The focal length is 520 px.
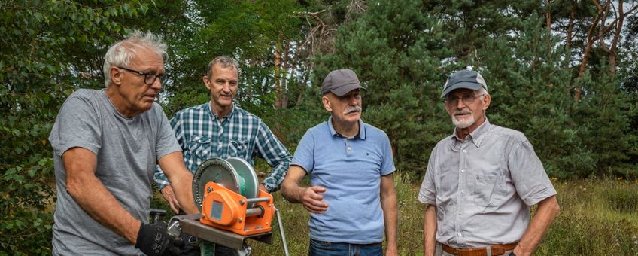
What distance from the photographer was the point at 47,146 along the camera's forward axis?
14.8 ft

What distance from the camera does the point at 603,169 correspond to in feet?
62.0

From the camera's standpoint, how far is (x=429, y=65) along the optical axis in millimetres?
15383

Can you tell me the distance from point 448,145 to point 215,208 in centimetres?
173

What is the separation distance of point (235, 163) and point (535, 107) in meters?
14.9

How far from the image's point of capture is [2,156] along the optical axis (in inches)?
170

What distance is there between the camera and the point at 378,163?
3500 millimetres

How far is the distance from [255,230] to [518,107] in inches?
596

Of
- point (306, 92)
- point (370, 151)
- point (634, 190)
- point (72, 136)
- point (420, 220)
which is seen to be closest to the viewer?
point (72, 136)

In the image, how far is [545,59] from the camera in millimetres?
16281

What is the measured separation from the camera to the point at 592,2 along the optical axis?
2378cm

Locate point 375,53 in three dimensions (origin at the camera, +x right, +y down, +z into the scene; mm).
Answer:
(1645, -2196, 15320)

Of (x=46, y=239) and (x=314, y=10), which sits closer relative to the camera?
(x=46, y=239)

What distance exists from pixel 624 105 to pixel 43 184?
60.2 feet

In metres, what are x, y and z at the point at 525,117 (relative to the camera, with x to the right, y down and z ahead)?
(6.34, -0.31, 16.03)

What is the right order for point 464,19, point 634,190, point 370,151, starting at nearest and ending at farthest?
1. point 370,151
2. point 634,190
3. point 464,19

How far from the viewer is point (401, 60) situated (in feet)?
51.0

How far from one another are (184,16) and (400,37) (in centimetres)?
966

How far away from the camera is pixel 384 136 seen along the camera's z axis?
3.63 meters

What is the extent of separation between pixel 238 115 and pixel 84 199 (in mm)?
1831

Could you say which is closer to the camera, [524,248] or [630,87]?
[524,248]

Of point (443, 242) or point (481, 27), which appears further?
point (481, 27)

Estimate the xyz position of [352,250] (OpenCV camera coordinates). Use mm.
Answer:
(213, 776, 3314)
